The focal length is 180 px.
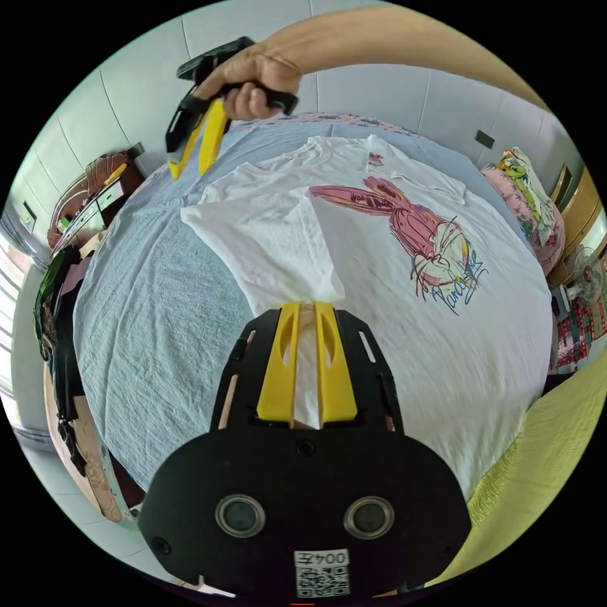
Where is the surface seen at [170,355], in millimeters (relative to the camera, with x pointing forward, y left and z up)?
(213, 202, -69)

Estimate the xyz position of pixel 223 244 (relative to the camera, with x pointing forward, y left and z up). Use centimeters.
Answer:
(27.0, 14.0, 10.9)

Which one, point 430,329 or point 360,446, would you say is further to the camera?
point 430,329

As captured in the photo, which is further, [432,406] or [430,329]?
[430,329]

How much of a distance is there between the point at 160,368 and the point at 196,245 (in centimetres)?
22.3

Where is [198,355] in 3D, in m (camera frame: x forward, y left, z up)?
(0.213, 0.148, -0.063)

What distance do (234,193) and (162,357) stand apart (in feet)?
1.151

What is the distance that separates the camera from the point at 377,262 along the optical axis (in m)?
0.245

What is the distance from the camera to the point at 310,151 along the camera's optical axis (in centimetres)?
39.1

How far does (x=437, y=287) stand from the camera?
0.745ft

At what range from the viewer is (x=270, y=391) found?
6.7 centimetres

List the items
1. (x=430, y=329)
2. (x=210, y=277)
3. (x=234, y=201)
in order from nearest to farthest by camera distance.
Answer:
(x=430, y=329) < (x=210, y=277) < (x=234, y=201)

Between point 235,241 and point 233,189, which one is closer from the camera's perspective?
point 235,241

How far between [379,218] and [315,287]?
0.182 metres

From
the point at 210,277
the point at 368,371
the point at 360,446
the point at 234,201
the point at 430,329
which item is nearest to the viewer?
the point at 360,446

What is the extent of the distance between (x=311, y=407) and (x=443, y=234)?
0.368 metres

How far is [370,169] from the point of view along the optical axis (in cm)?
34.3

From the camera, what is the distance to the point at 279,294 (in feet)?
0.753

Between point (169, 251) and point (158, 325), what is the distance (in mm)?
158

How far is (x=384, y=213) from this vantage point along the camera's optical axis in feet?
0.926

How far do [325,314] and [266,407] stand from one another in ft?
0.214

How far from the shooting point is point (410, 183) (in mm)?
319

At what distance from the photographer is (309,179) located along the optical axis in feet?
1.078
